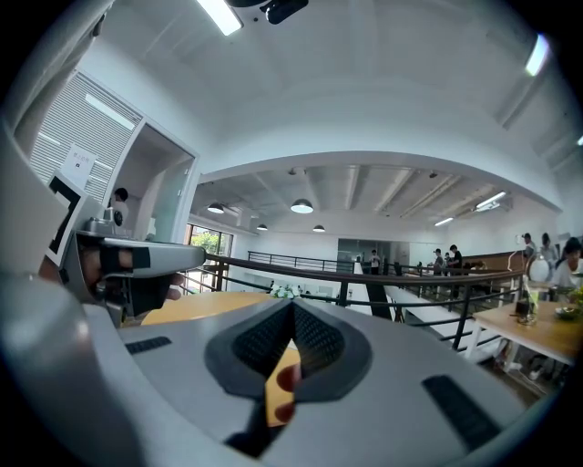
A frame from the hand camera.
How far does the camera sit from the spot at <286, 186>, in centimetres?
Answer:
469.5 cm
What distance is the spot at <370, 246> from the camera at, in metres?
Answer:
5.763 m
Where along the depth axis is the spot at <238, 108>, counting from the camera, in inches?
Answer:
72.9 in
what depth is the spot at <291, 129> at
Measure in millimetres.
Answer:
1413 mm
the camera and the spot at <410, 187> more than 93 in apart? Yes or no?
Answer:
Yes
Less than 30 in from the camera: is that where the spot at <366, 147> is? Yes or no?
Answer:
No
